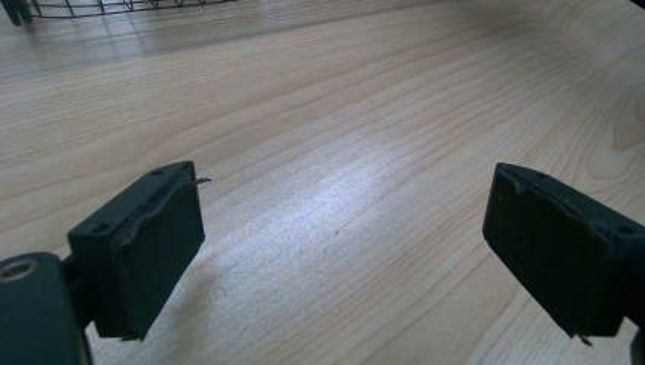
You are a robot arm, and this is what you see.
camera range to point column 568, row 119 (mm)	223
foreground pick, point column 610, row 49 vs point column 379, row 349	point column 379, row 349
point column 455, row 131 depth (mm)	190
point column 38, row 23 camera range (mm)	163
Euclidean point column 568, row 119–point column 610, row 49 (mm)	152
